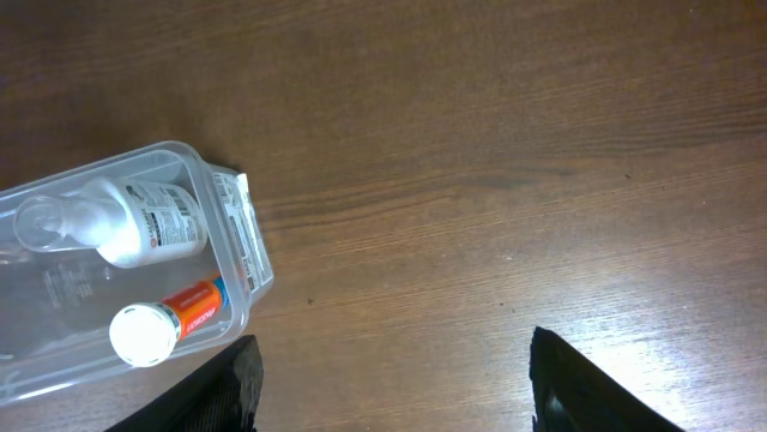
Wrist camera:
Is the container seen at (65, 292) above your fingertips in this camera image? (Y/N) Y
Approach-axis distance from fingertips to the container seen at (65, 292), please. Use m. approximately 0.219m
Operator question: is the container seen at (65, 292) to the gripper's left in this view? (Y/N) Y
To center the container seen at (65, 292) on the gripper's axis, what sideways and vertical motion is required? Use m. left 0.292m / down 0.141m
